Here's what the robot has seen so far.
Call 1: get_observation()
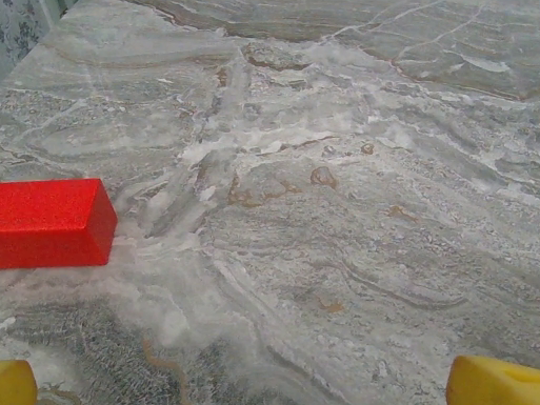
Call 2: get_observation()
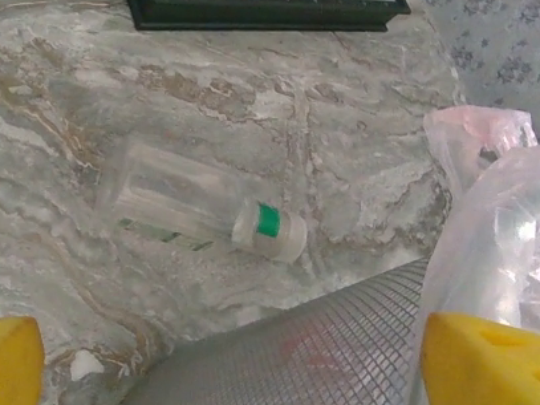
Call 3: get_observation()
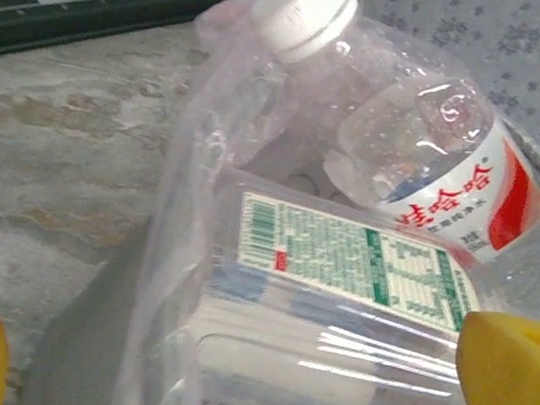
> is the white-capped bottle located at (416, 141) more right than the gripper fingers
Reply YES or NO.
YES.
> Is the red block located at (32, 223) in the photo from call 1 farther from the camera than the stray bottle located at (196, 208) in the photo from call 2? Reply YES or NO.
NO.
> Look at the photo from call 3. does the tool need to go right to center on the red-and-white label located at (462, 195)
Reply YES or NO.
YES.
